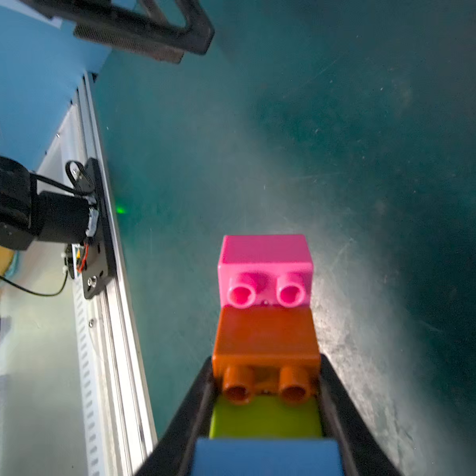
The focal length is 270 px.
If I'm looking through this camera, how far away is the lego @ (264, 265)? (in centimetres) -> It's about 8.9 cm away.
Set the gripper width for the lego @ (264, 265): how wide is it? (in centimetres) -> roughly 3.2 cm
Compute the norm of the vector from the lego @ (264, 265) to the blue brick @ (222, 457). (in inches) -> Best guess: 1.9 in.
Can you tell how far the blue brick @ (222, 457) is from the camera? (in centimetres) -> Maybe 5.7 cm.
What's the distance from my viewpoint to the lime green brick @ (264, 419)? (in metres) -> About 0.074 m.
